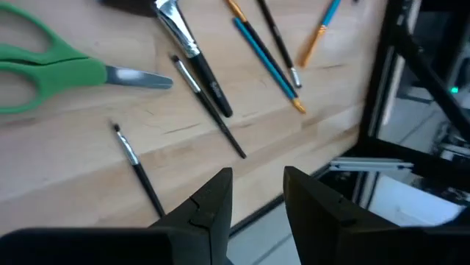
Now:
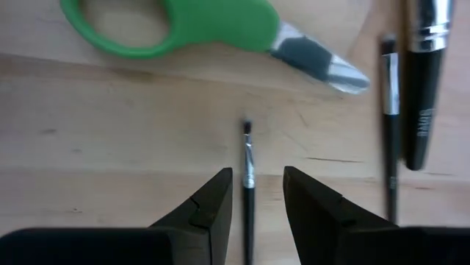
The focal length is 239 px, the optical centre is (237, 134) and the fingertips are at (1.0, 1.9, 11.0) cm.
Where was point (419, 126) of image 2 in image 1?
[215, 92]
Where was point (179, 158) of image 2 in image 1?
[79, 163]
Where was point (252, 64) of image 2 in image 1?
[101, 91]
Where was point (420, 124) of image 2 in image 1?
[214, 90]
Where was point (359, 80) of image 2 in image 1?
[167, 80]
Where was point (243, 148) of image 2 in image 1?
[120, 142]
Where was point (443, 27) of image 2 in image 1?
[193, 43]
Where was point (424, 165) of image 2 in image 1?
[232, 111]
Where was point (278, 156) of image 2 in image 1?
[146, 138]
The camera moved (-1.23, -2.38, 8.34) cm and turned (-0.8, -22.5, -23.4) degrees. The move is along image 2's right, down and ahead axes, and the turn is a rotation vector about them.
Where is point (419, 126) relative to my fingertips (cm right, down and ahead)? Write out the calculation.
In image 1: (215, 92)
Lens distortion: small
Without the rotation = (215, 92) rotated by (0.8, 22.5, 23.4) degrees = (329, 100)
Shift in x = 329 − 419 = -90 px
Pixels from centre = 329 − 237 = 92 px
Depth = (focal length × move right − pixels from centre × move ahead) / shift = (239 × (-1.23) − 92 × 8.34) / (-90) = (-293.97 − 767.28) / (-90) = -1061.25 / (-90) = 11.8 cm
Right of the camera ≈ 9.2 cm
Down from the camera ≈ -0.4 cm
From the fingertips = (right, down, depth) − fingertips = (9.2, -0.4, 11.8) − (1.0, 1.9, 11.0) = (8.2, -2.3, 0.8) cm
Is that point where the fingertips would close? no
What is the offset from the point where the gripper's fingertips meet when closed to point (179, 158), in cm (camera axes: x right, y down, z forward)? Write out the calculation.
In image 1: (79, 163)
Lens distortion: small
Without the rotation = (79, 163) rotated by (0.8, 22.5, 23.4) degrees = (190, 118)
Shift in y = 118 − 158 = -40 px
Pixels from centre = 118 − 134 = -16 px
Depth = (focal length × move down − pixels from centre × move ahead) / shift = (239 × (-2.38) − (-16) × 8.34) / (-40) = (-568.82 − (-133.44)) / (-40) = -435.38 / (-40) = 10.9 cm
Right of the camera = (x − centre x) × depth / focal length = (179 − 237) × 10.9 / 239 = -2.6 cm
Down from the camera = (y − centre y) × depth / focal length = (158 − 134) × 10.9 / 239 = 1.1 cm
From the fingertips = (right, down, depth) − fingertips = (-2.6, 1.1, 10.9) − (1.0, 1.9, 11.0) = (-3.6, -0.8, -0.1) cm
Is that point where the fingertips would close? maybe
